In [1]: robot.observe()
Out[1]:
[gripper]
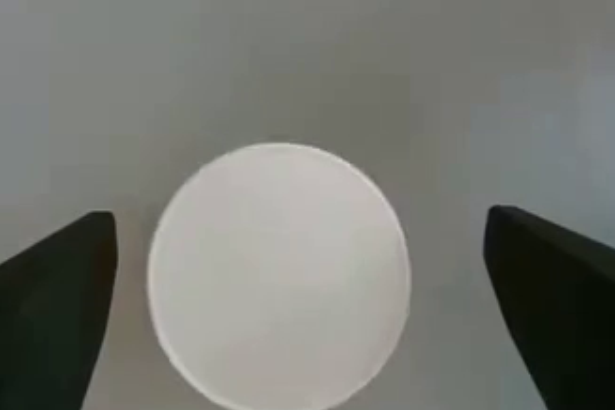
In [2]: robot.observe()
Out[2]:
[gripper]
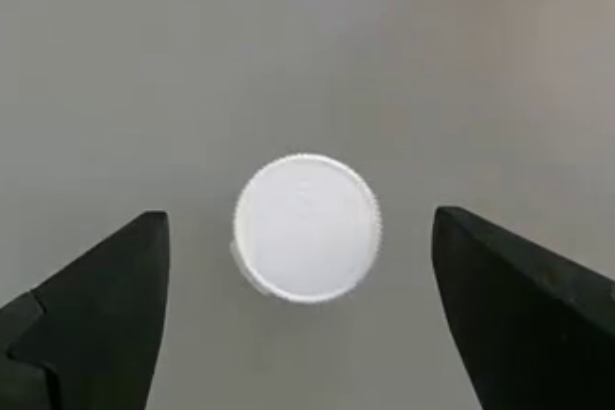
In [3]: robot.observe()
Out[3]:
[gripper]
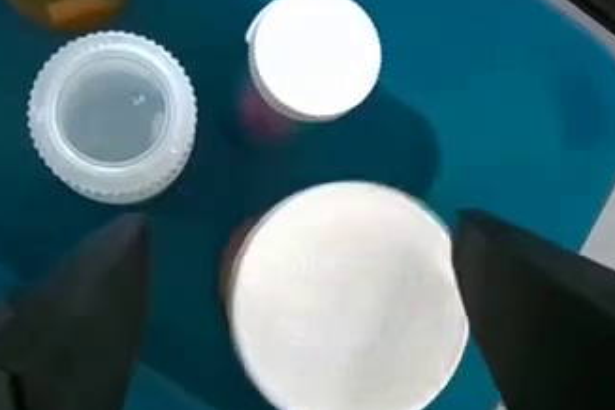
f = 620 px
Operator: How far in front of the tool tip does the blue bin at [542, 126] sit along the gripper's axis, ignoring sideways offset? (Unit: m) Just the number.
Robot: 0.039
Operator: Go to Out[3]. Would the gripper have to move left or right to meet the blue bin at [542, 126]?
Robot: right
